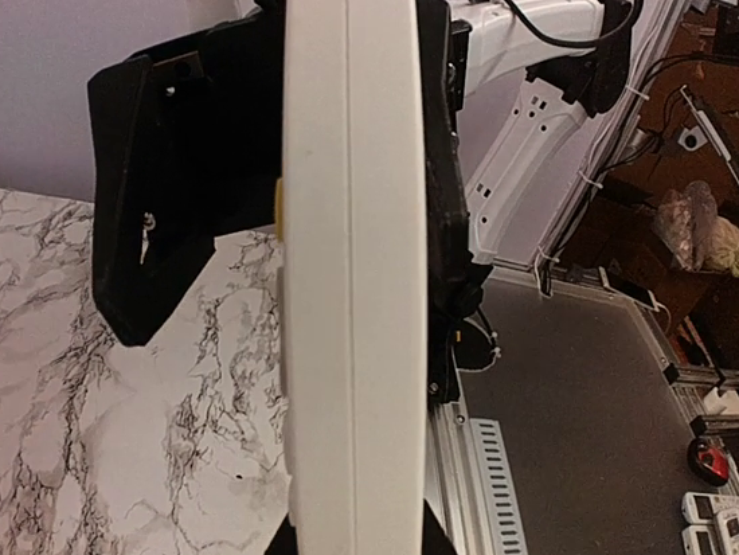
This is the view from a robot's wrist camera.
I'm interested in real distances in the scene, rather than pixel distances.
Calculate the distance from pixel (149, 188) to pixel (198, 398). 34.1 cm.
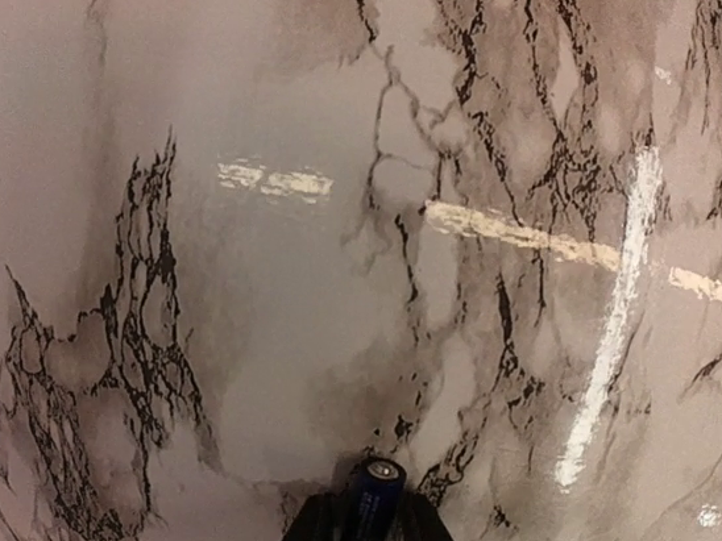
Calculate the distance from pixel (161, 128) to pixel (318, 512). 8.7 cm.
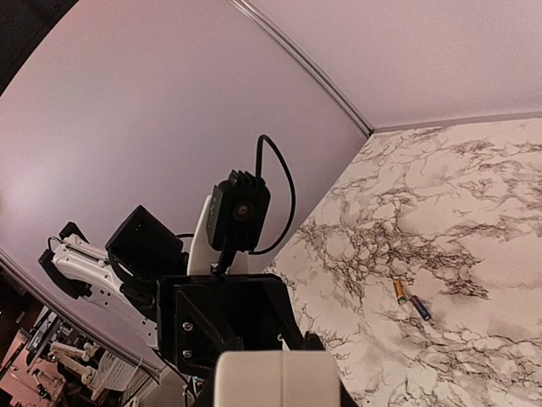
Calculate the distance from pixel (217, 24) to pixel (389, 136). 57.9 cm.
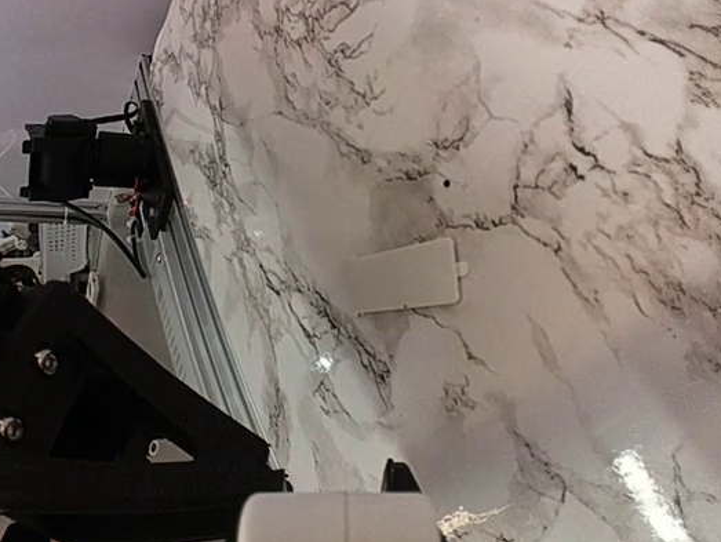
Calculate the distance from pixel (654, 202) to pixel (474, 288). 6.9 cm.
